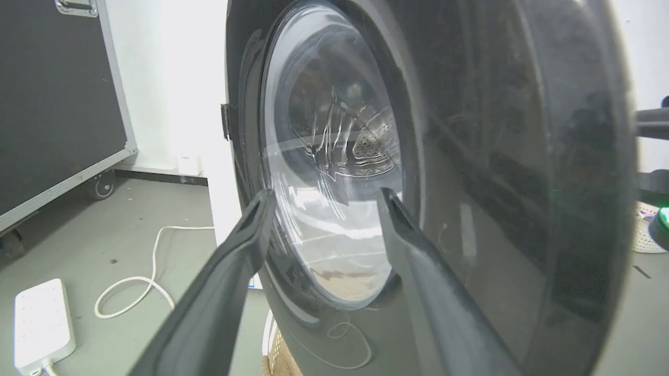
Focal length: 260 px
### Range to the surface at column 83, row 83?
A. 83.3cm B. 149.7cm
A

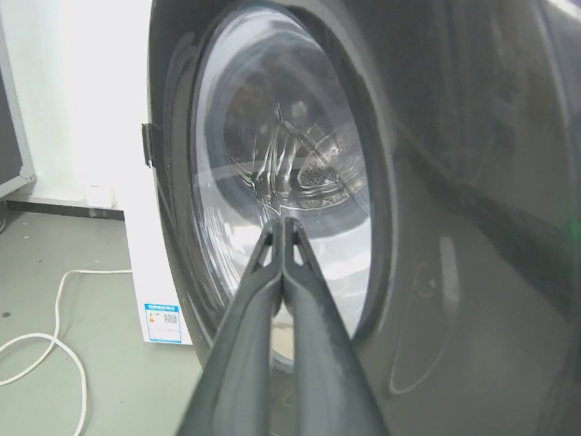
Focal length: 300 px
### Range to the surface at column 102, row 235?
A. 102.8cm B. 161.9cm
A

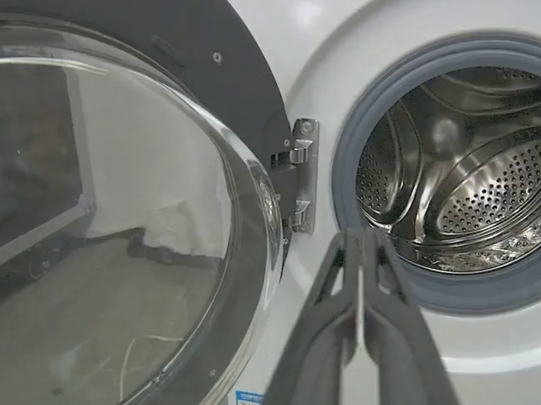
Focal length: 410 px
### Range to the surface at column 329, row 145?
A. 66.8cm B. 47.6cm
B

